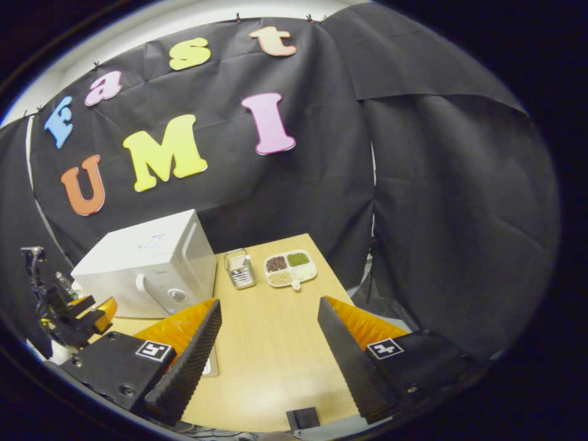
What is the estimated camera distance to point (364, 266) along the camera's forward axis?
1.25 metres

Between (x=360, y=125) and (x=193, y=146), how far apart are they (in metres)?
0.78

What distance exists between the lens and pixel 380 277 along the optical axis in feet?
3.79

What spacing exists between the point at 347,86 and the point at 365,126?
258 millimetres

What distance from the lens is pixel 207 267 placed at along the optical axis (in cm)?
56.7

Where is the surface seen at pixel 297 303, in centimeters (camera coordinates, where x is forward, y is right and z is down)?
(48.2, 1.6, 24.9)

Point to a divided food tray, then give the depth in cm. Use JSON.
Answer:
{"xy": [290, 267], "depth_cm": 61.4}

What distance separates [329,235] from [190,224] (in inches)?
27.27

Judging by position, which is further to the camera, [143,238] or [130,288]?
[143,238]

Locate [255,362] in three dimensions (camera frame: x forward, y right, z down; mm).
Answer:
(317, -67, 349)

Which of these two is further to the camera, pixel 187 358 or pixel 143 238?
pixel 143 238

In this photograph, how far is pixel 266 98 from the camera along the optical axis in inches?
27.03

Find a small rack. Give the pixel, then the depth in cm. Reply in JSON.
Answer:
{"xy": [239, 267], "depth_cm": 53.3}

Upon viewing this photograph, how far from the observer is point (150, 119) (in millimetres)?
578

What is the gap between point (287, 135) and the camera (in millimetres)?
770

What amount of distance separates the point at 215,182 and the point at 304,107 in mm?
551

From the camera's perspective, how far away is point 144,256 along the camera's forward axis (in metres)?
0.35

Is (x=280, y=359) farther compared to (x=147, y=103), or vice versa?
(x=147, y=103)

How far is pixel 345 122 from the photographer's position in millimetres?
816
